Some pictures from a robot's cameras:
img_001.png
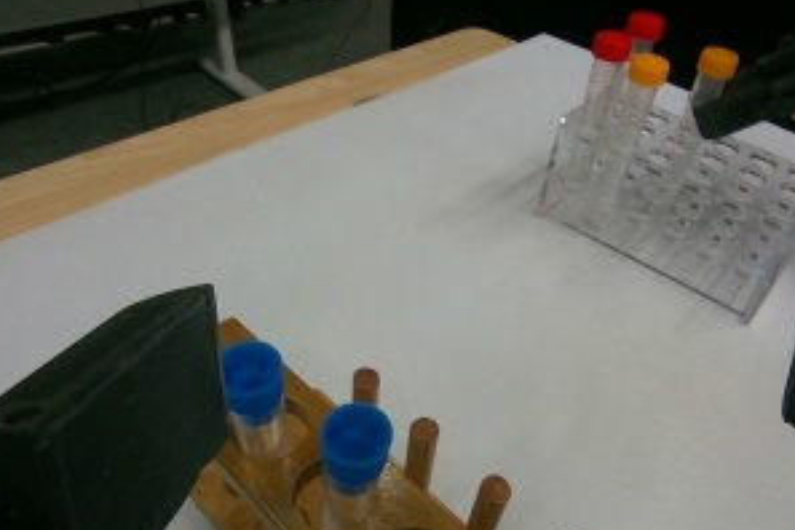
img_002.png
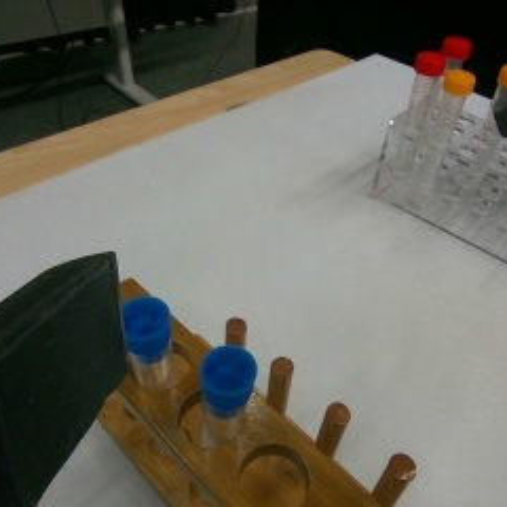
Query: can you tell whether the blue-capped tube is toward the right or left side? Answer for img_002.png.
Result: Left
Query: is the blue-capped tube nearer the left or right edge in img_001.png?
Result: Left
